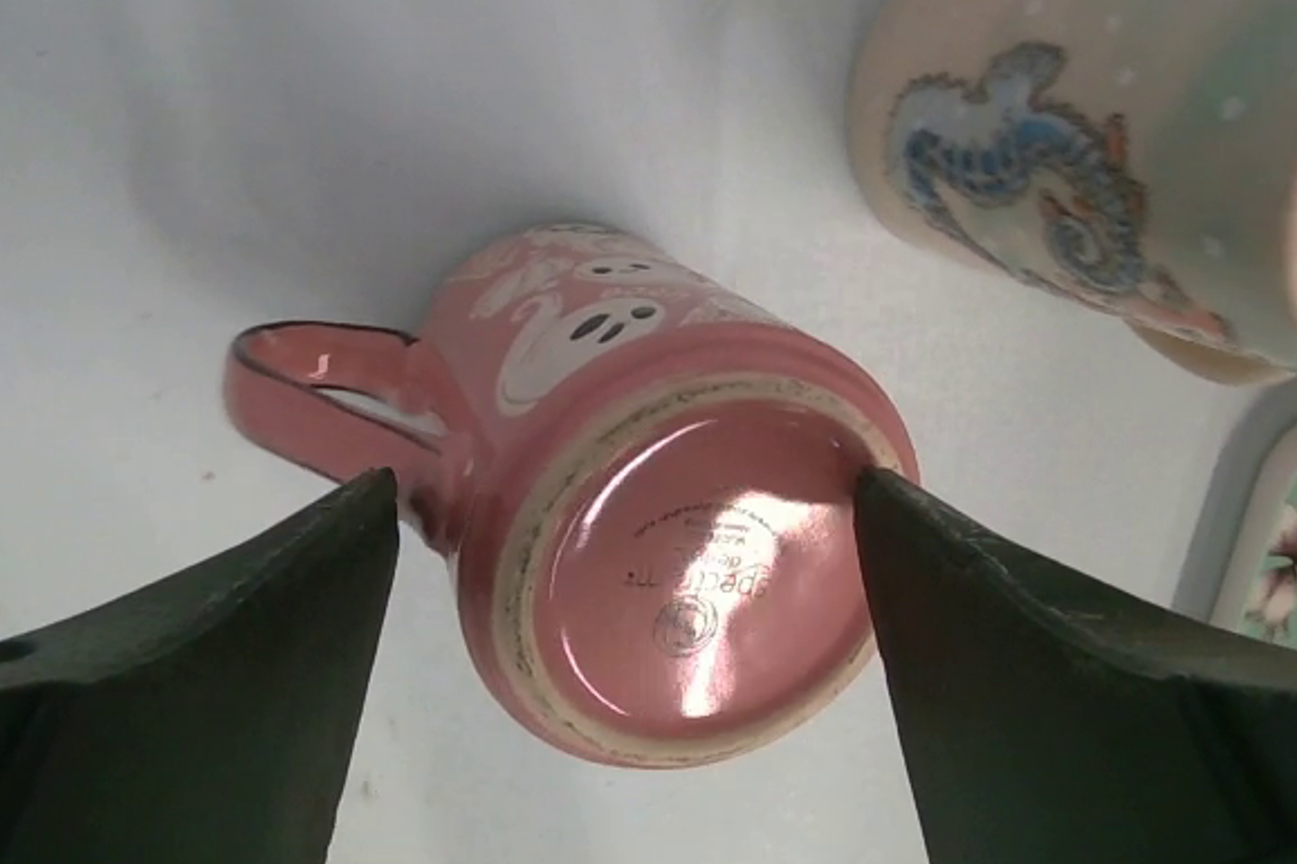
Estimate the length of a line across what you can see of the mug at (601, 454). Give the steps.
Real span: about 6.7 cm
Edge pixels: (457, 592), (756, 307)
Span in the image = sqrt((756 - 457)^2 + (592 - 307)^2) = 413 px
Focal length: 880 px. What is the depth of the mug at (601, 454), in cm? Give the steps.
Distance from the camera = focal length * real span / span in the image = 880 * 6.7 / 413 = 14.3 cm
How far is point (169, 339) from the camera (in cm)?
23.4
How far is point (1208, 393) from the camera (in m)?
0.302
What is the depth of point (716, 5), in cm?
22.7
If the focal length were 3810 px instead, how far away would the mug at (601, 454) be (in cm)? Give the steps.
Distance from the camera = focal length * real span / span in the image = 3810 * 6.7 / 413 = 61.8 cm
